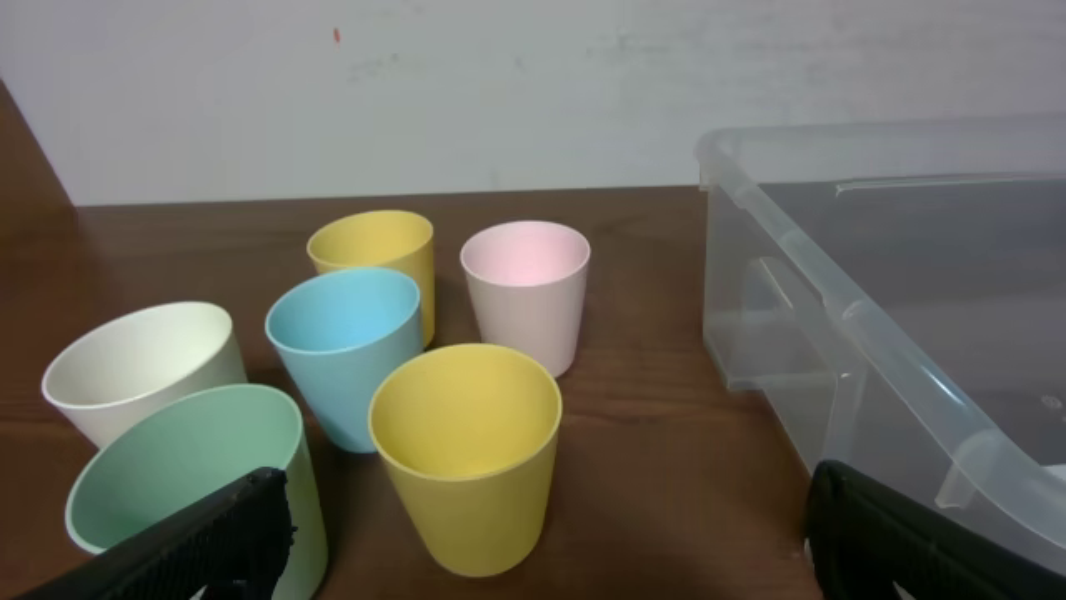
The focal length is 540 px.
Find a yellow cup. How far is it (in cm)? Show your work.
Position in the image: (468, 405)
Edge pixels: (434, 352), (532, 549)
Apparent size = √((532 − 434)² + (549 − 352)²) = 220 px
Physical size ≈ 9.9 cm
Depth = focal length × physical size / apparent size = 540 × 9.9 / 220 = 24.3 cm
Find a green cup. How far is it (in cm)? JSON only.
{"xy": [227, 432], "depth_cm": 23.3}
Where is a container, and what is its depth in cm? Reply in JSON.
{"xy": [886, 275], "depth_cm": 38.6}
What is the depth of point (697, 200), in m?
0.564
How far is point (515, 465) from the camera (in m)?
0.192
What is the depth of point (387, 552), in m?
0.253
